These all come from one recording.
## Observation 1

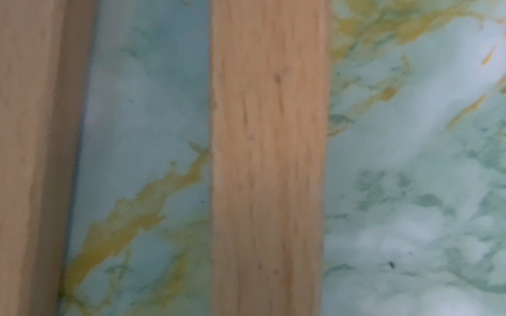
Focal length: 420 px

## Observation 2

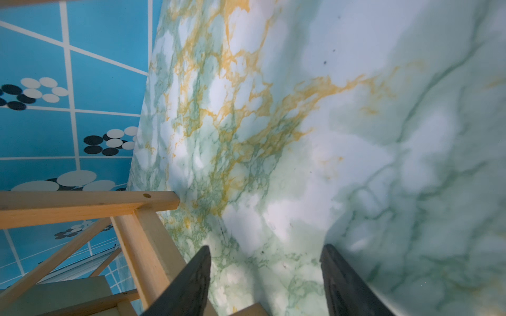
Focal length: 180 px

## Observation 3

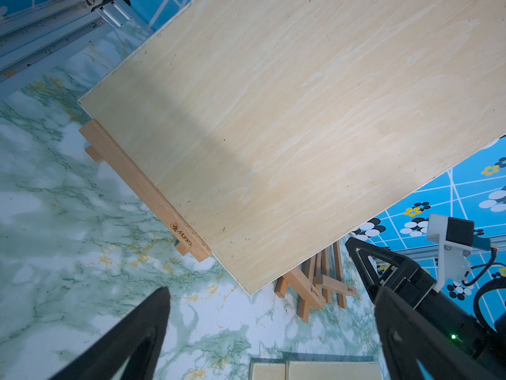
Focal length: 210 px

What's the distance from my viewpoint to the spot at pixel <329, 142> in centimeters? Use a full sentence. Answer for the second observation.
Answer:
Along the camera's viewing axis, the spot at pixel <329, 142> is 8.9 cm out.
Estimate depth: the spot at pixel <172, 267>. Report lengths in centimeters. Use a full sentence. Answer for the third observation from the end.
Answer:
Looking through the camera, the spot at pixel <172, 267> is about 9.2 cm away.
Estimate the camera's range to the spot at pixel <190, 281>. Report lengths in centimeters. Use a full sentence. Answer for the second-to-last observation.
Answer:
The z-distance from the camera to the spot at pixel <190, 281> is 7.5 cm.
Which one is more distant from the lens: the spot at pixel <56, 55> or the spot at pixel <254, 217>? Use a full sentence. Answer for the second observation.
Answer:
For the spot at pixel <56, 55> versus the spot at pixel <254, 217>, the deeper object is the spot at pixel <56, 55>.
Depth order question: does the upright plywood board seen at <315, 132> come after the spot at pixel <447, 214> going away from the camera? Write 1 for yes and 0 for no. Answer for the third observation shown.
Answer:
0
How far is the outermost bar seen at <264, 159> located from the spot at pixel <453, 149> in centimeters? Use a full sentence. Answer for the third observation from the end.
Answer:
The real-world distance between the outermost bar seen at <264, 159> and the spot at pixel <453, 149> is approximately 4.4 cm.
